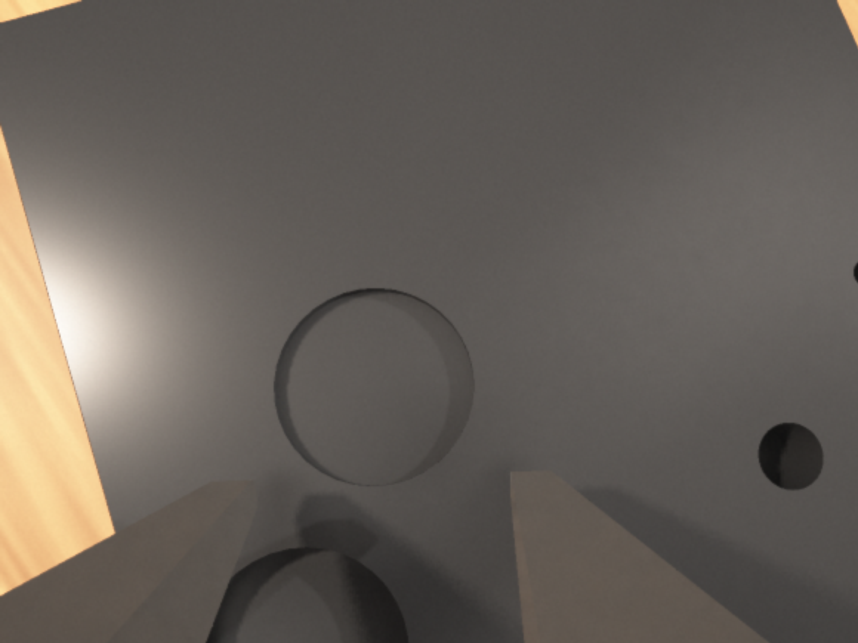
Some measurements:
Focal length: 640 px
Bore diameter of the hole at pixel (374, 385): 0.046 m
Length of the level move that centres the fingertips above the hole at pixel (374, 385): 0.022 m
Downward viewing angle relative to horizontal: 79°
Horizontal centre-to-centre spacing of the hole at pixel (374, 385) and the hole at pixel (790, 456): 0.099 m
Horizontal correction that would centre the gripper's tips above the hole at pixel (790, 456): 0.094 m
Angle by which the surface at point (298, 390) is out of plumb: 90°
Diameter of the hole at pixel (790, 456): 0.016 m
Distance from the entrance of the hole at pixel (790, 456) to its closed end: 0.017 m
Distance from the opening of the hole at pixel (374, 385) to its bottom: 0.003 m
